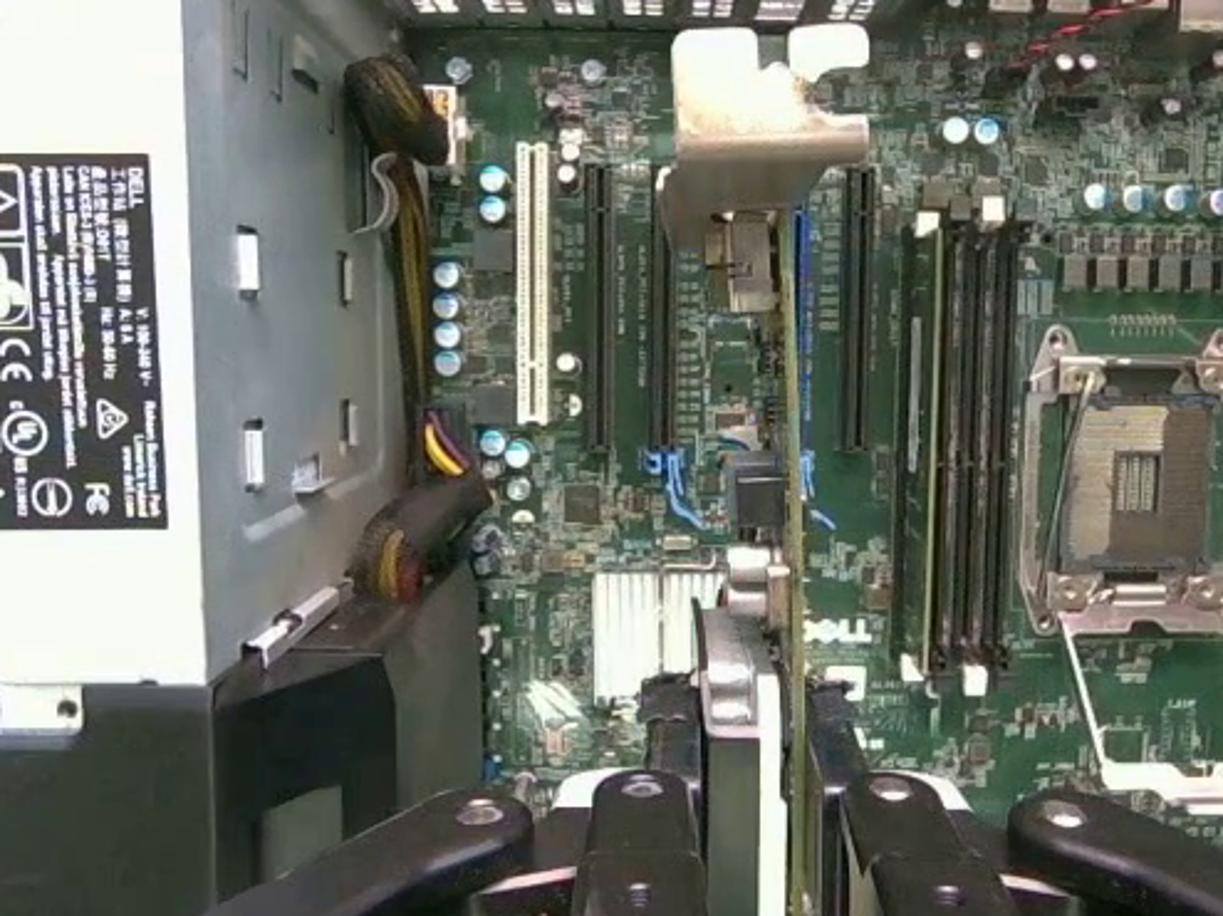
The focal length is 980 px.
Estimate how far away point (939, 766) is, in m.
0.33
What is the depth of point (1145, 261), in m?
0.31
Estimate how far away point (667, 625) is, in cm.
31.5
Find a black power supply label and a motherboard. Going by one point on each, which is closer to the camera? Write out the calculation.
Black power supply label: at (28, 273), depth ~ 16.4 cm
Motherboard: at (1063, 268), depth ~ 31.1 cm
Comparison: 16.4 < 31.1
Answer: black power supply label
